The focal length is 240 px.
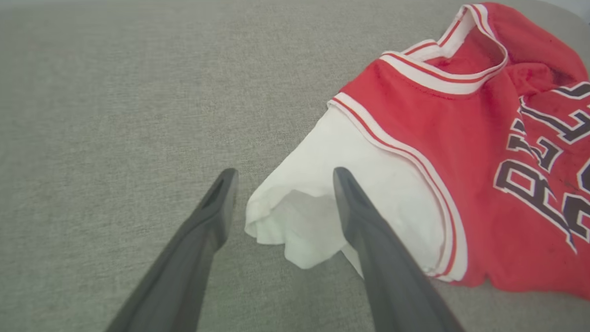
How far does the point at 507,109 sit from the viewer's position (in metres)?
0.193

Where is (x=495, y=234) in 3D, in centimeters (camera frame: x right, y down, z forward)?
(13.0, 4.5, 15.4)

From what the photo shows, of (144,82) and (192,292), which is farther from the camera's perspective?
(144,82)

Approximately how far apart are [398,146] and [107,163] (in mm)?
207

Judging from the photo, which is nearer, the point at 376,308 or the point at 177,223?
the point at 376,308

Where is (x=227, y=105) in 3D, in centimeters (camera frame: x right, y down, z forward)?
(-5.6, -5.0, 19.6)

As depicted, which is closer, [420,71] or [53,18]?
[420,71]

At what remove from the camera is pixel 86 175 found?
6.20 inches

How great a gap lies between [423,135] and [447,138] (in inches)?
0.68

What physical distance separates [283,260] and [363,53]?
21.4cm

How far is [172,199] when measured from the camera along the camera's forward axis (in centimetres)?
15.6

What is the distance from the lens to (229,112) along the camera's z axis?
0.632 ft

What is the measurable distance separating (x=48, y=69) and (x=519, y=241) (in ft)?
1.281

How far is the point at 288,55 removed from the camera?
0.762 feet

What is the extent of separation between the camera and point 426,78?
0.211 metres

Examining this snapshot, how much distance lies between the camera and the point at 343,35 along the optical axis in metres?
0.258

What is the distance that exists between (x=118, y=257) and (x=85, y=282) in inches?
0.79

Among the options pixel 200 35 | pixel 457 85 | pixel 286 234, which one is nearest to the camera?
pixel 286 234

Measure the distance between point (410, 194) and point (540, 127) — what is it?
0.470 feet

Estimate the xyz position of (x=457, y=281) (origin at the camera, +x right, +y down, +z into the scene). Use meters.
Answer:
(0.101, 0.072, 0.150)

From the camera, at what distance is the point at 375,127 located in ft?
0.612

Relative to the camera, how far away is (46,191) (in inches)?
5.90

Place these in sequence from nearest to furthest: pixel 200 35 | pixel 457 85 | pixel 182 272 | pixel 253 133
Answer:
pixel 182 272
pixel 253 133
pixel 457 85
pixel 200 35
